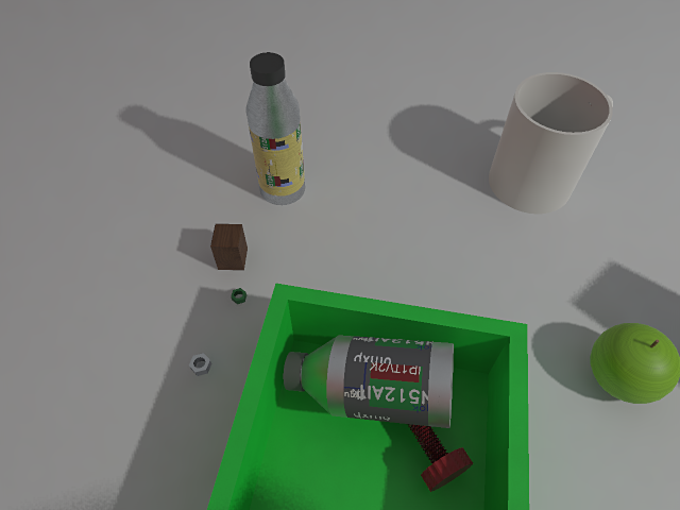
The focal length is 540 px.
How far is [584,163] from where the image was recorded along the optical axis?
0.529 meters

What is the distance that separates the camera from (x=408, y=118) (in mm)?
665

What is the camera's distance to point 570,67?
72.3cm

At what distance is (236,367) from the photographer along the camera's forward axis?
47.7 cm

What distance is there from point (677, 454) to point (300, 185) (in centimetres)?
41.5

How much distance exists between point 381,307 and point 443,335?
0.054m

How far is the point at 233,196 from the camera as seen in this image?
1.942 feet

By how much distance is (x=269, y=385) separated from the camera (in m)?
0.410

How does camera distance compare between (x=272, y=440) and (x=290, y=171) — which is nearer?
(x=272, y=440)

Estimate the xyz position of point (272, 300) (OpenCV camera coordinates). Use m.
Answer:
(-0.053, 0.036, 0.430)

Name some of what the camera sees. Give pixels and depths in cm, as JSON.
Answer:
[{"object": "nut", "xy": [202, 369], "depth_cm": 46.7}, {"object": "block", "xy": [228, 247], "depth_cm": 50.3}, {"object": "mug", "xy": [542, 153], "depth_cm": 51.2}, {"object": "bolt", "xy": [440, 459], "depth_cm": 39.3}]

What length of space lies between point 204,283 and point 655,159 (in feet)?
1.712

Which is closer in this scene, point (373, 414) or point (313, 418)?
point (373, 414)

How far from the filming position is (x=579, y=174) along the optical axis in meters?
0.545

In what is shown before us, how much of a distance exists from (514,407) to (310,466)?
16.4 centimetres

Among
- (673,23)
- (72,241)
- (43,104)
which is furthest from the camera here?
(673,23)

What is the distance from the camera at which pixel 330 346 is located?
407mm

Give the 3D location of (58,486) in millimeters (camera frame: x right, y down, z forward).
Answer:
(-218, 179, 421)
